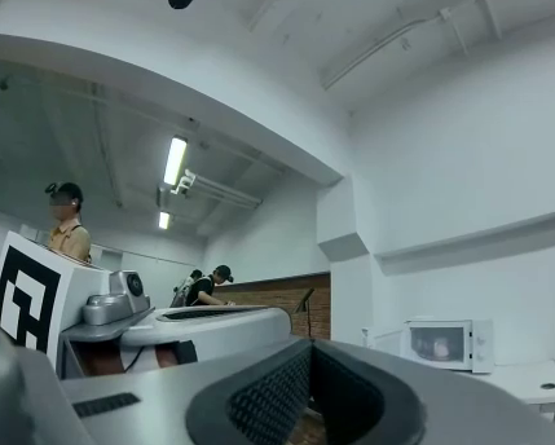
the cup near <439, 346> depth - 648 millimeters
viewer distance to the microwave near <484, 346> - 431 millimeters
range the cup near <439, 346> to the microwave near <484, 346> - 248 millimeters
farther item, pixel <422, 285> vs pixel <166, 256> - Pixel <166, 256>
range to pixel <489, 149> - 762 millimeters
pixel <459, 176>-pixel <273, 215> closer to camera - Pixel <459, 176>
